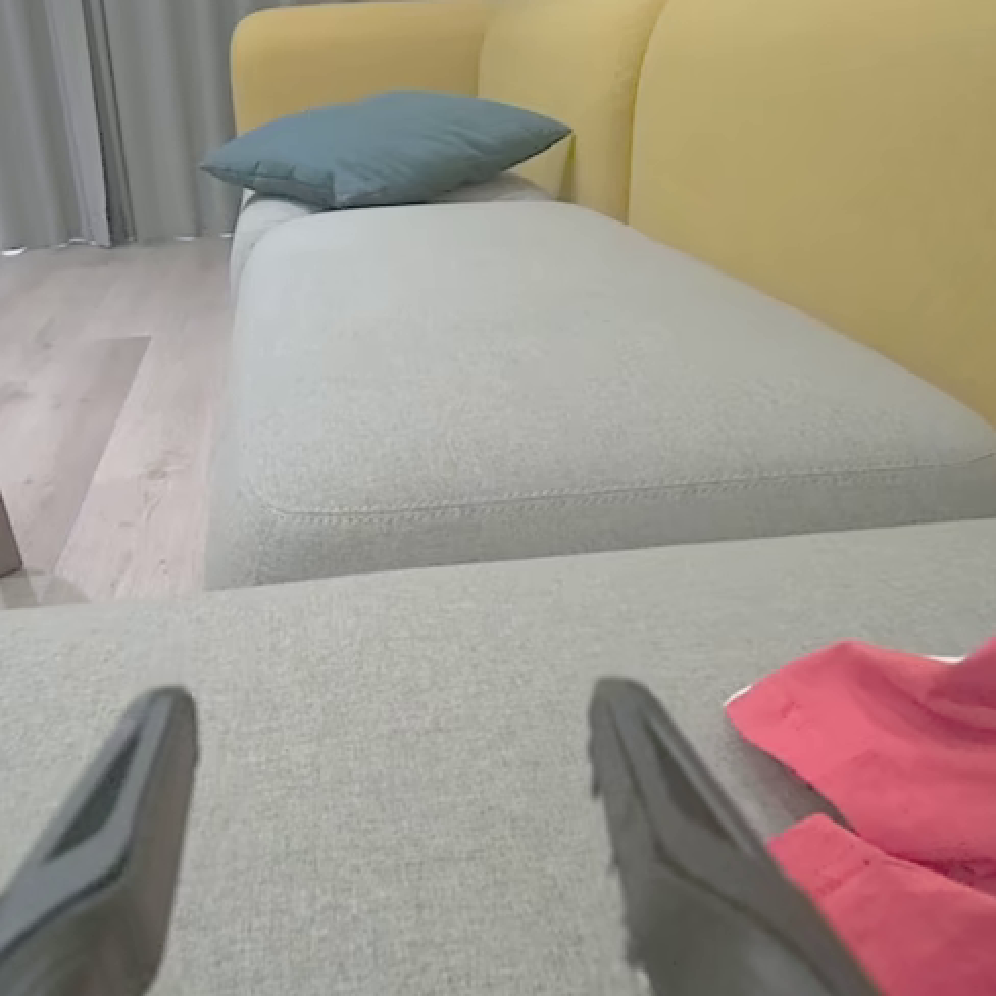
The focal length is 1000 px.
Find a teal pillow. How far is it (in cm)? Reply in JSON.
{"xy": [401, 147], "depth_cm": 159.2}
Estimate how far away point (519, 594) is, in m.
0.437
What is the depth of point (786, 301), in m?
1.057
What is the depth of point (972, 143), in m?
0.756
